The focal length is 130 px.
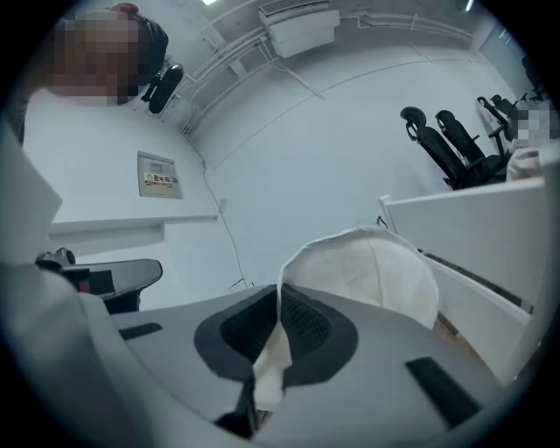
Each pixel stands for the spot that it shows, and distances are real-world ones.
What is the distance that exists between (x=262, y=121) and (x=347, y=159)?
1028mm

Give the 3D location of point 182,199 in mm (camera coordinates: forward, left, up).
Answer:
(1078, 919, 229)

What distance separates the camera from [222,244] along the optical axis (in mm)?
1329

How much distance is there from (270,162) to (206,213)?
854 millimetres

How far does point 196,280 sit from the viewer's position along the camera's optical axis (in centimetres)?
91.2

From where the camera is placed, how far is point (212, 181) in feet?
4.91

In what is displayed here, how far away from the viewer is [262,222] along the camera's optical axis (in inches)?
54.25

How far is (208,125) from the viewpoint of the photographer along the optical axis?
4.912 feet

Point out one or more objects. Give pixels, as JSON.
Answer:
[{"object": "cushion", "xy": [373, 271]}]

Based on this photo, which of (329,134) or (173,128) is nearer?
(329,134)

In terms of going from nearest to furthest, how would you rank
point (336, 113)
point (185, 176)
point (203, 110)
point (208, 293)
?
point (208, 293), point (336, 113), point (185, 176), point (203, 110)

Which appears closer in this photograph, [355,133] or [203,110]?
[355,133]

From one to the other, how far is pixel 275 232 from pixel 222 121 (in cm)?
163.2

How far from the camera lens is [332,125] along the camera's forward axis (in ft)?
3.55

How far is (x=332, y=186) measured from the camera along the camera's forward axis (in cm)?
114.2

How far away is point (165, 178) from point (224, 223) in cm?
79.7

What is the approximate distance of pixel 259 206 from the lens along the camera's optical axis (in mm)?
1379

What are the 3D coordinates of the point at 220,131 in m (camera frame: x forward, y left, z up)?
(1.454, 0.771, 1.208)
